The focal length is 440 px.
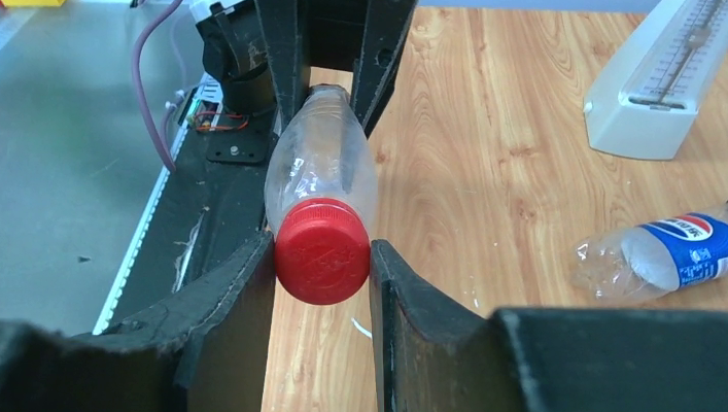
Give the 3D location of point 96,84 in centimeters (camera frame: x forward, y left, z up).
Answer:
(59.2, 37.6, 17.0)

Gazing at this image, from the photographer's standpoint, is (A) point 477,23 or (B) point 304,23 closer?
(B) point 304,23

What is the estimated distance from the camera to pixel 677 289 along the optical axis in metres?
0.431

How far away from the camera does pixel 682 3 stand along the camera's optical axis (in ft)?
1.391

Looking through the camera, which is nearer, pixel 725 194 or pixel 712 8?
pixel 712 8

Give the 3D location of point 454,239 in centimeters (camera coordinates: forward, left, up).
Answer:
(46.0, -9.2, -3.4)

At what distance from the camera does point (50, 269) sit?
423 mm

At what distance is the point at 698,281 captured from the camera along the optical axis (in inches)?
15.70

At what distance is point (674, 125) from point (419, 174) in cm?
28.1

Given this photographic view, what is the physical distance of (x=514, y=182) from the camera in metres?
0.505

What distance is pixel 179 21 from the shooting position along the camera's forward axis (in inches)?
27.02

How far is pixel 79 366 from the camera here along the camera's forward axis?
43mm

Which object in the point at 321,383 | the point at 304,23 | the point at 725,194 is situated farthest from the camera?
the point at 725,194

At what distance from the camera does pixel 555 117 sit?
56.9 cm

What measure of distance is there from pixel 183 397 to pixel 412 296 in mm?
48

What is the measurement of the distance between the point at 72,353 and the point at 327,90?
0.214m

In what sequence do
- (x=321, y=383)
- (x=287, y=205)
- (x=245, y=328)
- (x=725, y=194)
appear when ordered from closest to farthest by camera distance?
(x=245, y=328)
(x=287, y=205)
(x=321, y=383)
(x=725, y=194)

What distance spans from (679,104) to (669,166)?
75mm

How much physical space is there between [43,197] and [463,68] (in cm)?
55.6

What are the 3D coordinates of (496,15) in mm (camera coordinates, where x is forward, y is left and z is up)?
(709, -213, 305)

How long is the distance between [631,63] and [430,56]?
0.257 meters

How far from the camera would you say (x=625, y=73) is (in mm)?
492

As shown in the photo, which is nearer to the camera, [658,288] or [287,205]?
[287,205]
